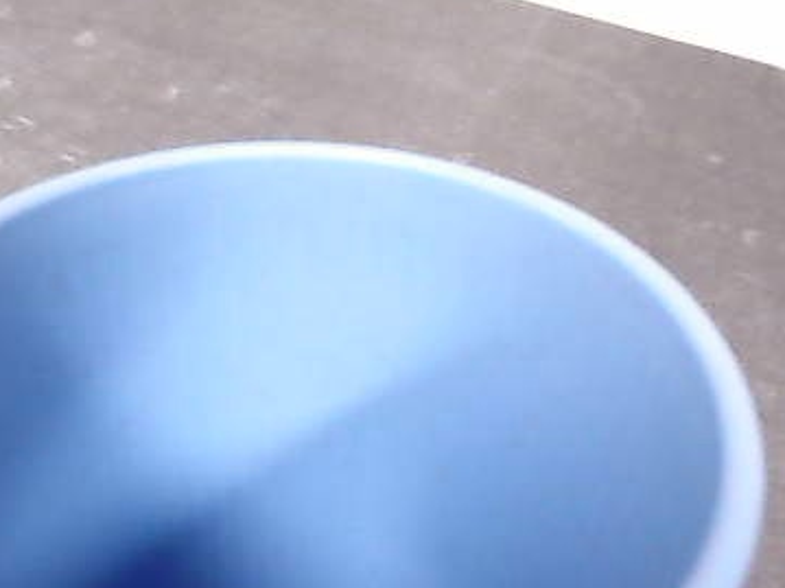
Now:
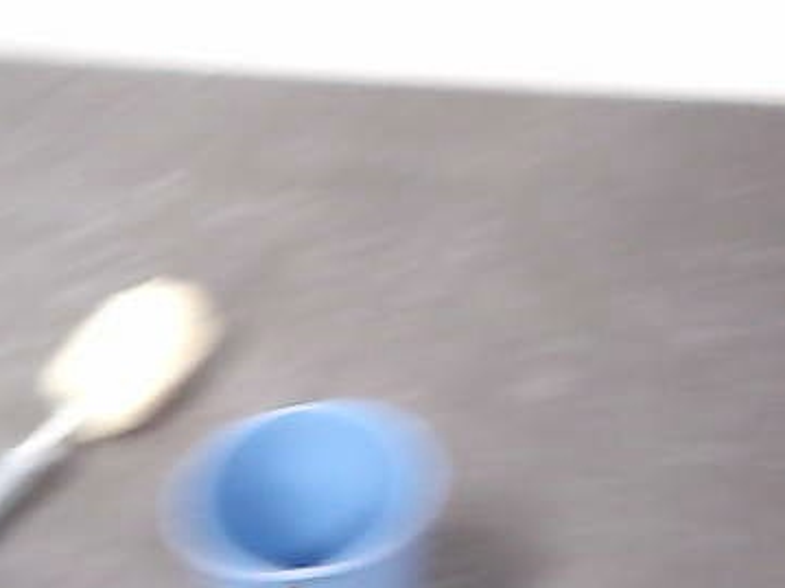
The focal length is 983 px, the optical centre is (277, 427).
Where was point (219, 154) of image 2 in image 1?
[164, 24]
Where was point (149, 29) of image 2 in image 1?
out of view
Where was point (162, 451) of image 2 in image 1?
hidden
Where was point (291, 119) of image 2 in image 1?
out of view
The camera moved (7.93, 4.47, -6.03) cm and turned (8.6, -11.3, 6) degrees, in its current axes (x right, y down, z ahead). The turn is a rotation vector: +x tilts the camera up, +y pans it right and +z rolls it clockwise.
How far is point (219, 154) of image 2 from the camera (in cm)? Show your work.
Same point in image 1: (164, 24)
Lens distortion: small
Without the rotation = (164, 24) rotated by (-8.6, 11.3, -6) degrees = (327, 193)
Shift in x = 327 − 219 = 108 px
Pixels from centre = 327 − 277 = 50 px
Depth = (focal length × move right − pixels from centre × move ahead) / shift = (983 × 7.93 − 50 × (-6.03)) / 108 = (7795.19 − (-301.5)) / 108 = 8096.69 / 108 = 75.0 cm
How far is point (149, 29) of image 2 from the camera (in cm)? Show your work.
Same point in image 1: out of view, so can't triangulate
Estimated depth ≈ 88.7 cm
